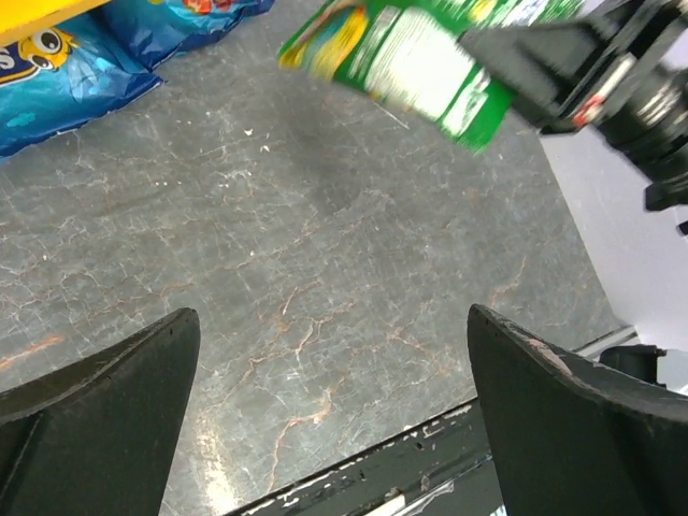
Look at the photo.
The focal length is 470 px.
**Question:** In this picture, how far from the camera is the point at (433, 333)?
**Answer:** 55.1 centimetres

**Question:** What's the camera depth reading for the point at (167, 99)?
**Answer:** 46.1 centimetres

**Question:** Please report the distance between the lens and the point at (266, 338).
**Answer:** 43.3 centimetres

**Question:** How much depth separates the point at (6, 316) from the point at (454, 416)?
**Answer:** 19.7 centimetres

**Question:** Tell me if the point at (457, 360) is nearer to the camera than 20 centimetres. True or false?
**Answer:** false

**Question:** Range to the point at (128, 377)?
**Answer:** 9.6 centimetres

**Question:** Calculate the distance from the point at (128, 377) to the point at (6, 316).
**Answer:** 30.5 centimetres

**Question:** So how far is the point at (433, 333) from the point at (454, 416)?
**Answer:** 9.5 centimetres

